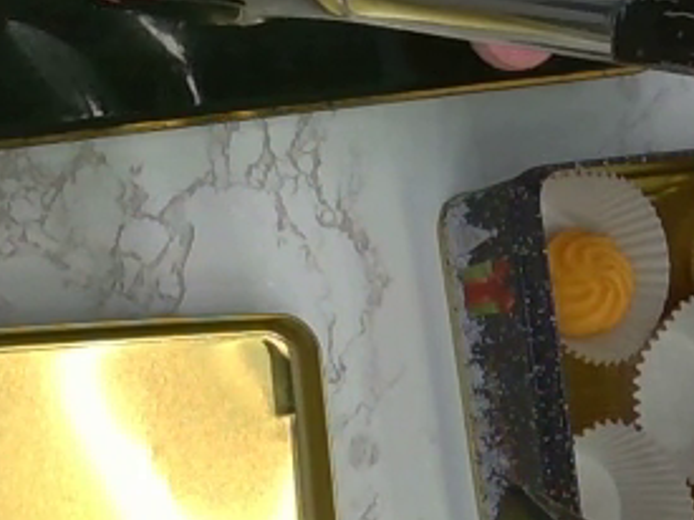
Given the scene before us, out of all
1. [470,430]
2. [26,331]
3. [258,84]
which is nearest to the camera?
[26,331]

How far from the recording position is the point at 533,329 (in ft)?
1.117

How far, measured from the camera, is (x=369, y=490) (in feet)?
1.172

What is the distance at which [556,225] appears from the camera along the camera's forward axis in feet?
1.274

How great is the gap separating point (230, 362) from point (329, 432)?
0.047 metres

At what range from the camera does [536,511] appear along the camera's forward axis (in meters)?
0.132

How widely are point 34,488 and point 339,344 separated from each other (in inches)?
4.76

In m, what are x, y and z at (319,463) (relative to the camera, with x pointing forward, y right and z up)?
(0.339, -0.010, -0.071)

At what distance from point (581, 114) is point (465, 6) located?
188 mm

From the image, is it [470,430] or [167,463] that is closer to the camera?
[167,463]

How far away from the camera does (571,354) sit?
14.49 inches

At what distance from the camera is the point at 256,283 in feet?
1.136

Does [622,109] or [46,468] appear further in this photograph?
[622,109]

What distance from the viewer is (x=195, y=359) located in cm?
32.7

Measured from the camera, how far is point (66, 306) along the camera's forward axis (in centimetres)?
31.3

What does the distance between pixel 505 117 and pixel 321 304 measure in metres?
0.111

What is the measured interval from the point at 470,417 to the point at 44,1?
0.687 feet

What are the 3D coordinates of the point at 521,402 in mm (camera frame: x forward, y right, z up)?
(348, 60, -50)

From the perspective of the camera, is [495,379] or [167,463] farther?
[495,379]

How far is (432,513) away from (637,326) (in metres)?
0.104

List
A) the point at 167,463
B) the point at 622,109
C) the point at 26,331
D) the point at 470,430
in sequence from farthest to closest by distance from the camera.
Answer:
the point at 622,109, the point at 470,430, the point at 167,463, the point at 26,331

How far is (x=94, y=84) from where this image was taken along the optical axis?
324 millimetres

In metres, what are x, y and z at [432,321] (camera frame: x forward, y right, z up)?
(0.379, 0.032, -0.024)
